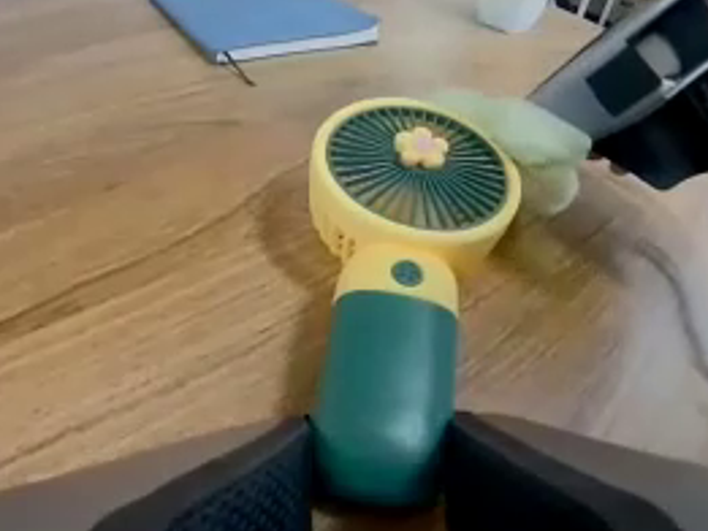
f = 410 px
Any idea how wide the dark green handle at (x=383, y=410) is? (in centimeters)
3.4 cm
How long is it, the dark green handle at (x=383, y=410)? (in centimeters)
5.4 cm
